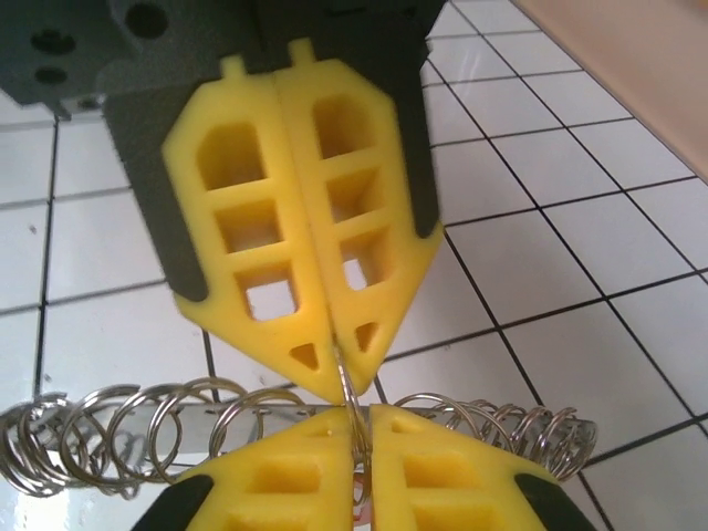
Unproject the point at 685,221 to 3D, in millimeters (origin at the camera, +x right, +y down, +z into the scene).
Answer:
(312, -45, 407)

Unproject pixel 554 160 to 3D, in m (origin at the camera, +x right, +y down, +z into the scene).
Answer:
(0.203, -0.110, 0.439)

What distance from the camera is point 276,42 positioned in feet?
0.227

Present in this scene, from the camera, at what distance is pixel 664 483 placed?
26.6cm

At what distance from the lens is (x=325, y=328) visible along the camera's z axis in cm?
8.1

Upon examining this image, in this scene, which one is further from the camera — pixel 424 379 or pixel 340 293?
pixel 424 379

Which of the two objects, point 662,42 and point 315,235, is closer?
point 315,235

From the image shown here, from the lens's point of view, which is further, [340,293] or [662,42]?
[662,42]

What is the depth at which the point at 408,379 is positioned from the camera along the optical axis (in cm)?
28.8

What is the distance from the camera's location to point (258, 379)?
0.277 meters

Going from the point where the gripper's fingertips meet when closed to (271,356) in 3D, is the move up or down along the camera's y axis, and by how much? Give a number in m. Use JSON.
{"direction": "up", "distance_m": 0.019}

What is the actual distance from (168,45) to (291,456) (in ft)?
0.219

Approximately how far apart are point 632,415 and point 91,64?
34.4cm

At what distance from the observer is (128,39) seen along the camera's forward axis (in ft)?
0.216

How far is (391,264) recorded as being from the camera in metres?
0.084

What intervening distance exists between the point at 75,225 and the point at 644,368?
436mm

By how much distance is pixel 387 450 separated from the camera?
0.232ft

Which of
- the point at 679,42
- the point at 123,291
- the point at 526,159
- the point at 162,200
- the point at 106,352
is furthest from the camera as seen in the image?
the point at 679,42

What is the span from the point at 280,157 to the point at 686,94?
58.5 cm

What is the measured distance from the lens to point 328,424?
3.21 inches

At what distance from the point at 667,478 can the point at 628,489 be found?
0.029 meters

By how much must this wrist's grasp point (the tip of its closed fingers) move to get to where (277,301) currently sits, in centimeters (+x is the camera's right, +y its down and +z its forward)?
(-5.7, -1.2, 21.9)

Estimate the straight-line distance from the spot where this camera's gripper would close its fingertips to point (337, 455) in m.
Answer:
0.024

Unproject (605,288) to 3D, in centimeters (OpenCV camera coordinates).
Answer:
(20.4, 1.5, 35.1)

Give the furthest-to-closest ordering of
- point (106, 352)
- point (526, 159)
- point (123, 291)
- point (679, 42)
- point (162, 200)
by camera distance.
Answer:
point (679, 42)
point (526, 159)
point (123, 291)
point (106, 352)
point (162, 200)

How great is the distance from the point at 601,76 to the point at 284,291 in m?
0.508

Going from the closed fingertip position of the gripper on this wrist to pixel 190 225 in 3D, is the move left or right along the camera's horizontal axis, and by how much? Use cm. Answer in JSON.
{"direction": "left", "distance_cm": 2.9}
